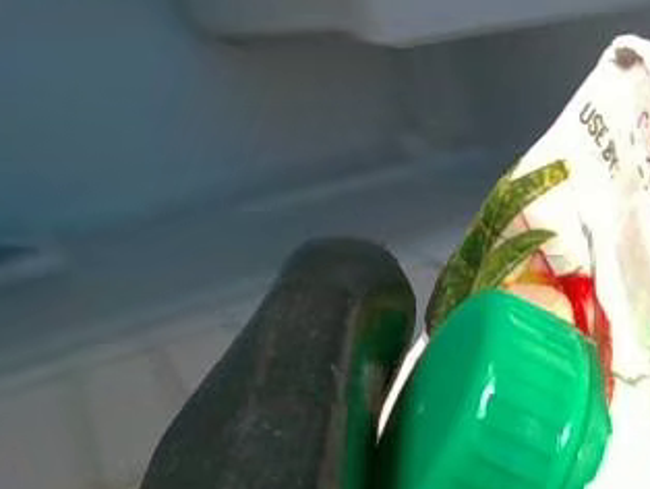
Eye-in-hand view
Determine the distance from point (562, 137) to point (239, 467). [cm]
4.9 centimeters.
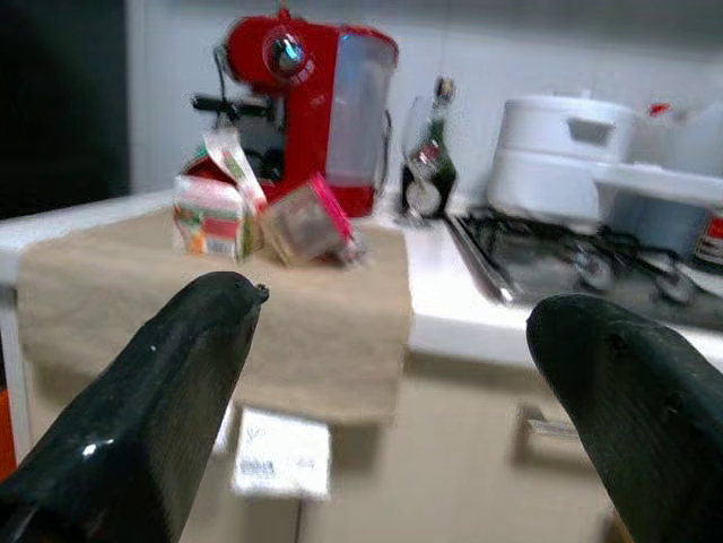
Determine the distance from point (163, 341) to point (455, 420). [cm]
38.2 centimeters.
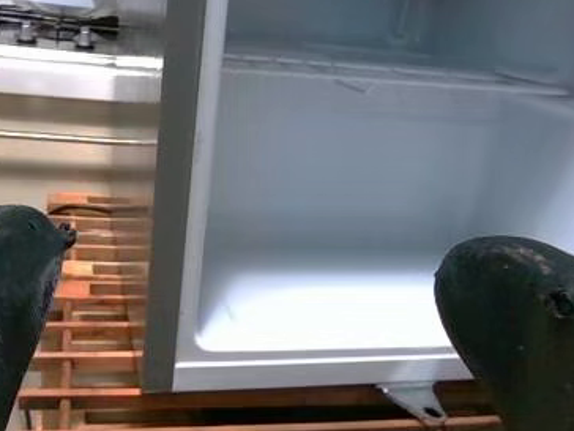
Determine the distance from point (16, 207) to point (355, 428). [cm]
42.4 centimeters.
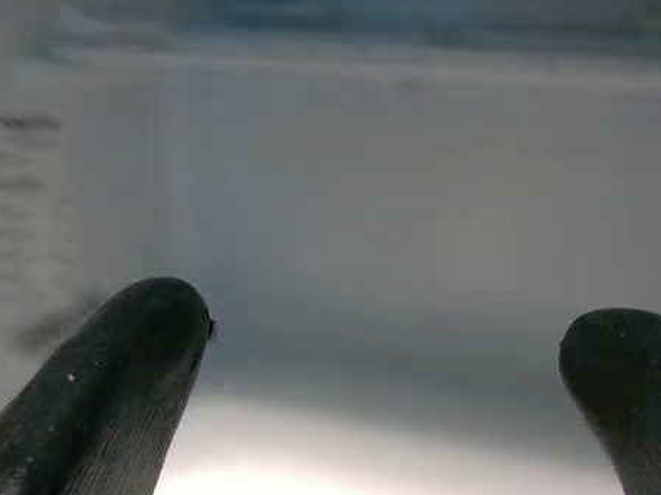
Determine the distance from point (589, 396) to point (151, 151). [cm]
30.5 centimeters.
